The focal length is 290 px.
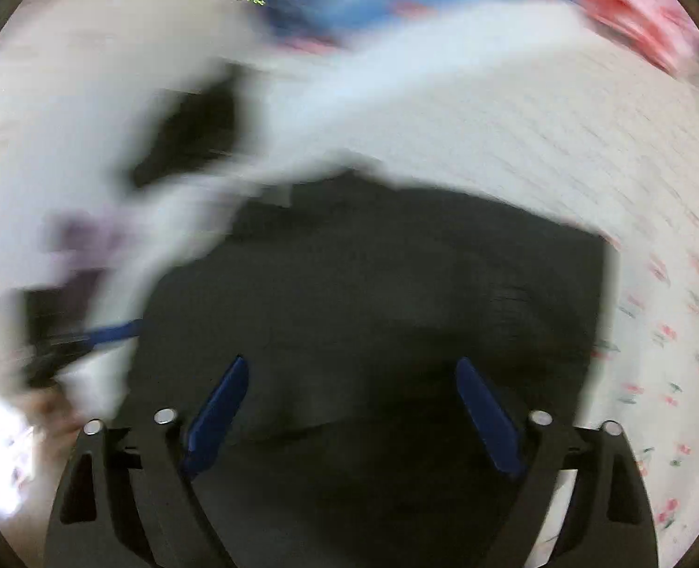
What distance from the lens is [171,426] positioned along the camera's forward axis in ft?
0.213

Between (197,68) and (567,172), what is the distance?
4.543ft

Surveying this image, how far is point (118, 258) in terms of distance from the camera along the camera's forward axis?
1.617 feet

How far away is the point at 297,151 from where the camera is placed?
528 mm

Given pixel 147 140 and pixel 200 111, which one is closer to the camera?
pixel 200 111

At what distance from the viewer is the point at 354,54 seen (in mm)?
614

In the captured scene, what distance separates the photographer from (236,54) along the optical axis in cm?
89.5

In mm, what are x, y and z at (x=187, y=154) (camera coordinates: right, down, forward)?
(-464, -369, 669)

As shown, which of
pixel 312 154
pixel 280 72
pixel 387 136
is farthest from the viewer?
pixel 280 72

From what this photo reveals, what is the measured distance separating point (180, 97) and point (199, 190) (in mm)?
376

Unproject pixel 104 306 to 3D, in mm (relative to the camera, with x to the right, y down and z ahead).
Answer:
(-541, 51, 465)

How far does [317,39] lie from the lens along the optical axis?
0.719 metres

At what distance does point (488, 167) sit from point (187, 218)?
25.49 inches

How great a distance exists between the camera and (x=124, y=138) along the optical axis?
27.41 inches

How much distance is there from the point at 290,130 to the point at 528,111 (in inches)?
21.39

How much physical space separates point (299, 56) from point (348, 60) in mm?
233

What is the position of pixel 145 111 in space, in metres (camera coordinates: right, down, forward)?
(-0.773, -0.650, 0.738)

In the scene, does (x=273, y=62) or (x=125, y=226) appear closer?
(x=125, y=226)

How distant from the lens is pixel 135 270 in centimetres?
52.6

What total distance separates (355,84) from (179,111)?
554 millimetres

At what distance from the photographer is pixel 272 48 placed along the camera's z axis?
79.7cm

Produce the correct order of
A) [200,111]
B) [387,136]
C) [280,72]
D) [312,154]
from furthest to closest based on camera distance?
[280,72], [200,111], [312,154], [387,136]
